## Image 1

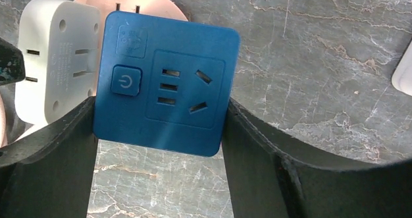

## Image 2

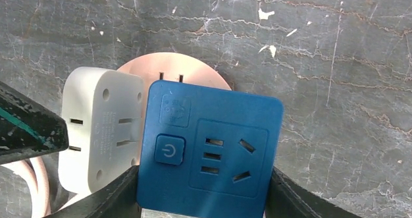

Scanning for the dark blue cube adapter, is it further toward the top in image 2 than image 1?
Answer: no
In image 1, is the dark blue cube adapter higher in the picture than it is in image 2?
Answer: yes
